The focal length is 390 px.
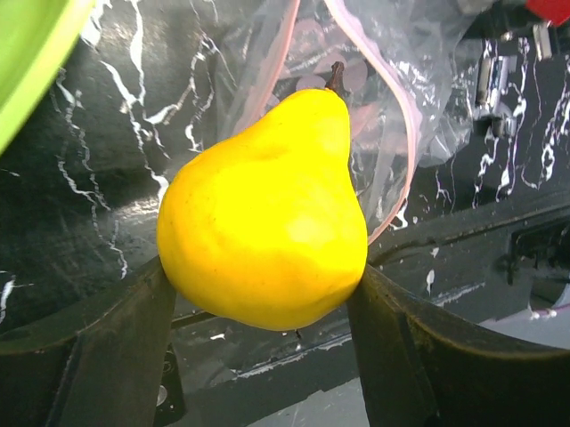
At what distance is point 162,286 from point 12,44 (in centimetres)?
18.0

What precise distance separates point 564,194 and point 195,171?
1.801 feet

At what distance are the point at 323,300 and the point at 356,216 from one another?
0.091 ft

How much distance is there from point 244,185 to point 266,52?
0.655 feet

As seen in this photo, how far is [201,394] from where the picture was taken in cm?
32.2

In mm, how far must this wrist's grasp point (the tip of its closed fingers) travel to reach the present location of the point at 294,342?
231

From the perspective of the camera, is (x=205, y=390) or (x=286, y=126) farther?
(x=205, y=390)

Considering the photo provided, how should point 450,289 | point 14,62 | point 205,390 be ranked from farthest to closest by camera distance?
point 450,289 > point 205,390 > point 14,62

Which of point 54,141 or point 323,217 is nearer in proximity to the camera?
point 323,217

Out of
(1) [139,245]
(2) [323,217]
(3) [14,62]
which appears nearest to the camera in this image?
(2) [323,217]

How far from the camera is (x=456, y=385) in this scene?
6.2 centimetres

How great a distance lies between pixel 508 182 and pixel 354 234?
0.404 meters

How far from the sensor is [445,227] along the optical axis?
1.371 feet

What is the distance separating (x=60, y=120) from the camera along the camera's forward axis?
0.228m

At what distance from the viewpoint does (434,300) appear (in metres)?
0.435

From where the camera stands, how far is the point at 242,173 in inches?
4.45

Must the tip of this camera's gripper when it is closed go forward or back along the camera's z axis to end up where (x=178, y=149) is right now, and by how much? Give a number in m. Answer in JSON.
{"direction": "forward", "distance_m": 0.117}

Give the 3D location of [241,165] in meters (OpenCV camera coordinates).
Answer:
(-0.013, -0.015, 0.115)

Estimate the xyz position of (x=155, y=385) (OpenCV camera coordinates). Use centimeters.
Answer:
(-4.0, 5.3, 11.6)

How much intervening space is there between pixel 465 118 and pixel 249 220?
345mm

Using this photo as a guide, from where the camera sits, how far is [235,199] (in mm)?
109

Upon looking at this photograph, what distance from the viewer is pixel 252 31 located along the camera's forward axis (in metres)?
0.271

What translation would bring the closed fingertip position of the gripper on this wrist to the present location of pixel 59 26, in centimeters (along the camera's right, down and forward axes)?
(-8.3, -9.6, 0.4)

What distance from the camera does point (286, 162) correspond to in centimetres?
11.7

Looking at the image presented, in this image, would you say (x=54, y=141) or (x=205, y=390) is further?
(x=205, y=390)

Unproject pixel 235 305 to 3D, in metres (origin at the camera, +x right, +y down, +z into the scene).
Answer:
(-0.015, 0.027, 0.114)

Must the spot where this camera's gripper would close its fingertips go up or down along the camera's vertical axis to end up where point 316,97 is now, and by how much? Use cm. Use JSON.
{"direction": "up", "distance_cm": 6.1}
